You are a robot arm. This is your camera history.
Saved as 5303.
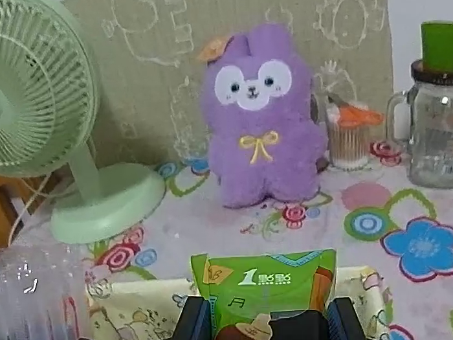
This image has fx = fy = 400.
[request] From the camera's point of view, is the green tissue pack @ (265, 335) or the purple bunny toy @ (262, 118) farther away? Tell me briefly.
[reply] Probably the purple bunny toy.
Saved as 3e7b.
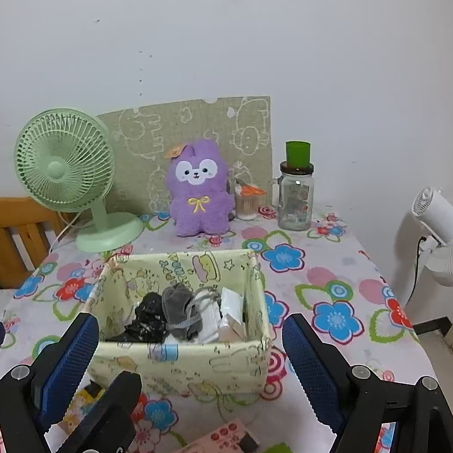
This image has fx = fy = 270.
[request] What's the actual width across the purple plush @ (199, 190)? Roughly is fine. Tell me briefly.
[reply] Around 129mm, I'd say.
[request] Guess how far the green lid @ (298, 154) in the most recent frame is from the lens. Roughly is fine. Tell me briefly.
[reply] Looks like 474mm.
